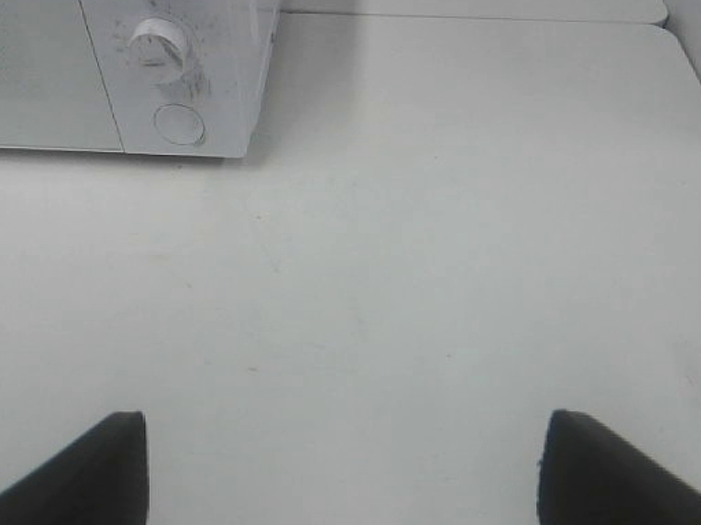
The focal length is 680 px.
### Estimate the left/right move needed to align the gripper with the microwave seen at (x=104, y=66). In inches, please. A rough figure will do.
left by 6 inches

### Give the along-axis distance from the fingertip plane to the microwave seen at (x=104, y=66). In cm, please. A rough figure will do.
about 39 centimetres

